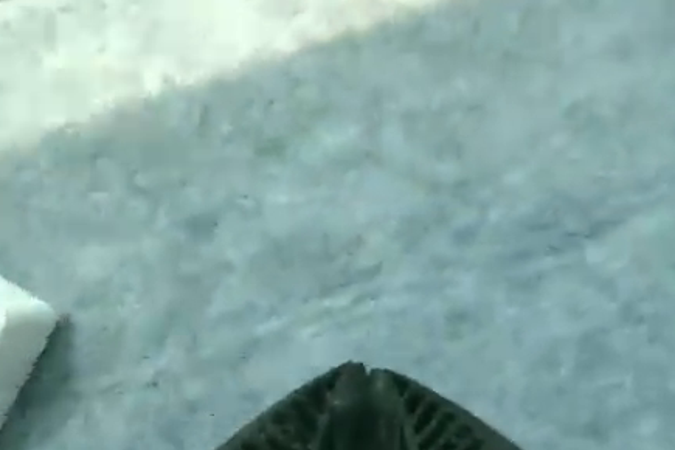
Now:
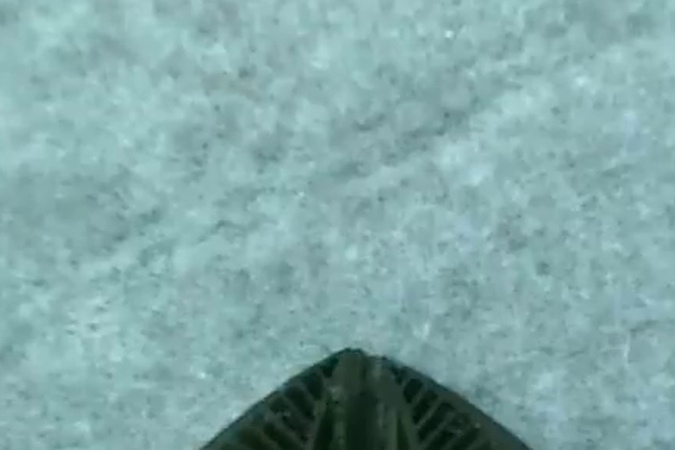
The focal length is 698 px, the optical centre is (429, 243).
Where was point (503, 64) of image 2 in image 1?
[636, 194]
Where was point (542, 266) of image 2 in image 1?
[654, 339]
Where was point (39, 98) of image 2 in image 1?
[309, 182]
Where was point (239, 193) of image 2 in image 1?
[436, 261]
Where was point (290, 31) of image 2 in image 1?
[490, 157]
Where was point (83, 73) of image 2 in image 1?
[343, 169]
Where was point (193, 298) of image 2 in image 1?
[390, 333]
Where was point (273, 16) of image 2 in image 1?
[479, 146]
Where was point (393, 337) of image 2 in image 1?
[535, 380]
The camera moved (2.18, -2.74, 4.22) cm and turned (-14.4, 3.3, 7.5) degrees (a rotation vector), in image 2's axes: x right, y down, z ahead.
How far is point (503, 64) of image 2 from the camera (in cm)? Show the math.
In image 1: (636, 194)
Lens distortion: small
With the camera's turn undone = (636, 194) rotated by (14.4, -3.3, -7.5) degrees = (583, -13)
Shift in x = 583 − 503 = 80 px
Pixels from centre = 583 − 429 = 154 px
Depth = (focal length × move right − pixels from centre × move ahead) / shift = (698 × 2.18 − 154 × 4.22) / 80 = (1521.64 − 649.88) / 80 = 871.76 / 80 = 10.9 cm
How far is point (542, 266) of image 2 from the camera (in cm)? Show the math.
In image 1: (654, 339)
Lens distortion: small
With the camera's turn undone = (654, 339) rotated by (14.4, -3.3, -7.5) degrees = (610, 136)
Shift in y = 136 − 266 = -130 px
Pixels from centre = 136 − 243 = -107 px
Depth = (focal length × move down − pixels from centre × move ahead) / shift = (698 × (-2.74) − (-107) × 4.22) / (-130) = (-1912.52 − (-451.54)) / (-130) = -1460.98 / (-130) = 11.2 cm
